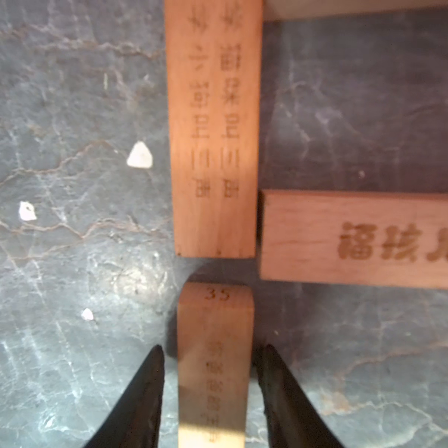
(1) Sideways move to line up with the marked block near [215, 311], please.
Solution: 1 mm to the right or so.
(2) Where along the depth axis is the marked block near [215, 311], counting from the camera?
Solution: Close to 79 mm.
